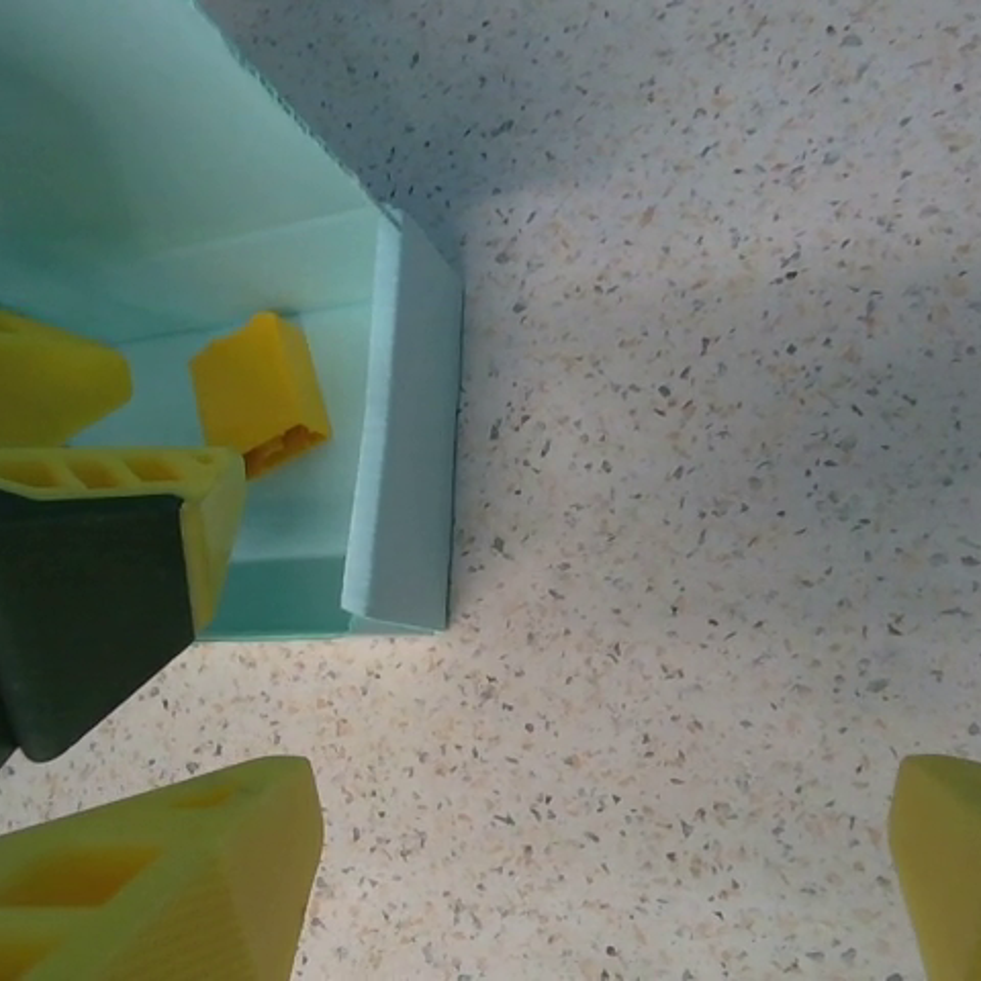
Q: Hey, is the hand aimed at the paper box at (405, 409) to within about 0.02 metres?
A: no
